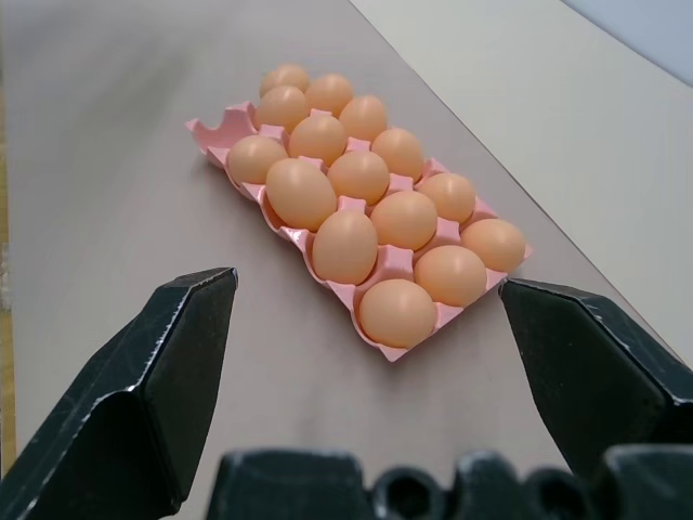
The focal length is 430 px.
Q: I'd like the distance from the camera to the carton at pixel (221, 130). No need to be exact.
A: 33 cm
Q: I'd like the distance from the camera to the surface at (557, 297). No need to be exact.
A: 8 cm
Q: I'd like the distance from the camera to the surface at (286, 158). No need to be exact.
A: 30 cm
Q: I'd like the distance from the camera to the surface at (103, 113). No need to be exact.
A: 35 cm
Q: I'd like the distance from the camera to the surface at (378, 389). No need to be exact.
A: 24 cm
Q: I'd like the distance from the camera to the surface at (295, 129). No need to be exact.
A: 32 cm
